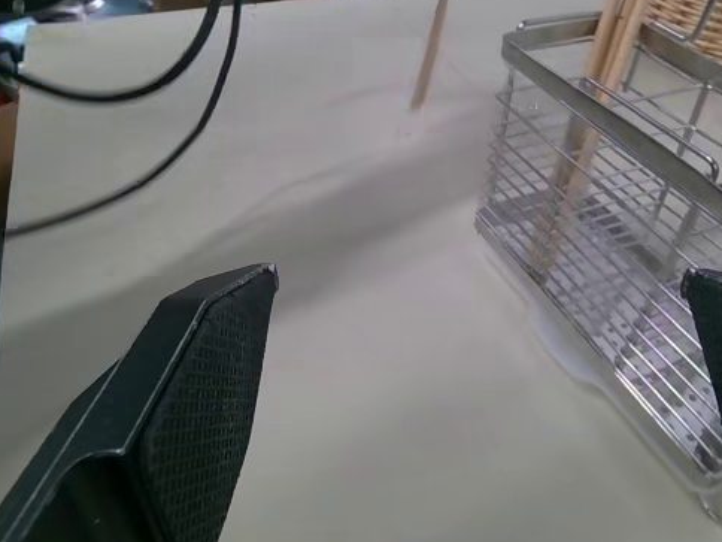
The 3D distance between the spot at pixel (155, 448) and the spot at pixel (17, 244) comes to 36 centimetres.
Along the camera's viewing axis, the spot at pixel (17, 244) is 37 centimetres out.
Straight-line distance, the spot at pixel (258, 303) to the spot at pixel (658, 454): 25 centimetres.
